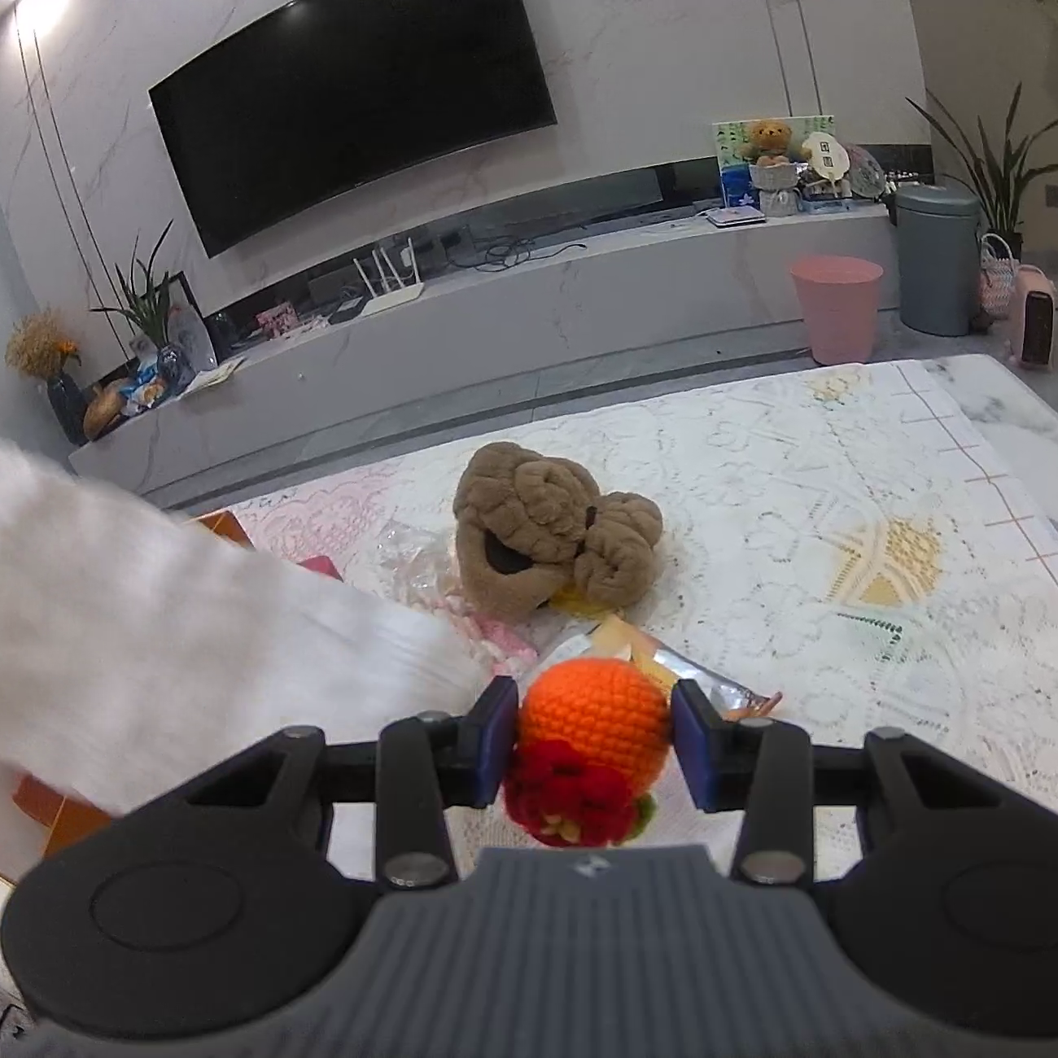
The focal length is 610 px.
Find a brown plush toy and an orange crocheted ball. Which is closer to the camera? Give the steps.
Brown plush toy: at (549, 530), depth ≈ 34.0 cm
Orange crocheted ball: at (594, 713), depth ≈ 11.4 cm
Compare the depths: 11.4 < 34.0
Answer: orange crocheted ball
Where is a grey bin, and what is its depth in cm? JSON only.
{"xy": [936, 261], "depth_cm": 127.4}
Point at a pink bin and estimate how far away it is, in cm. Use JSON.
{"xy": [838, 310], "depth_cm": 123.9}
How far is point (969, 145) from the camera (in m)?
1.319
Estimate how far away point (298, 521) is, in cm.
54.5
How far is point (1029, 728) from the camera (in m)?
0.231
